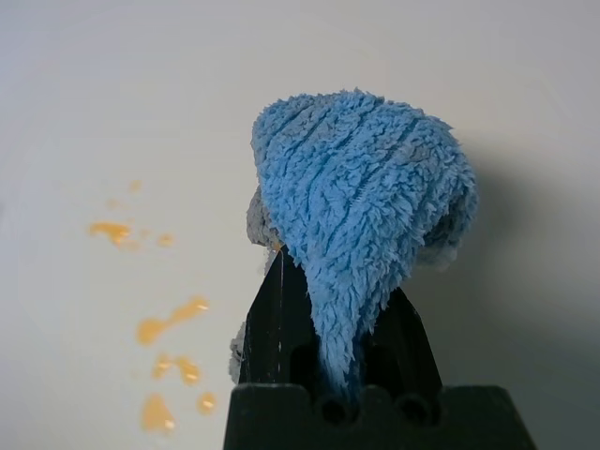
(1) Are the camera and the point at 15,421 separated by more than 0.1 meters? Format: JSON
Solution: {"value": true}
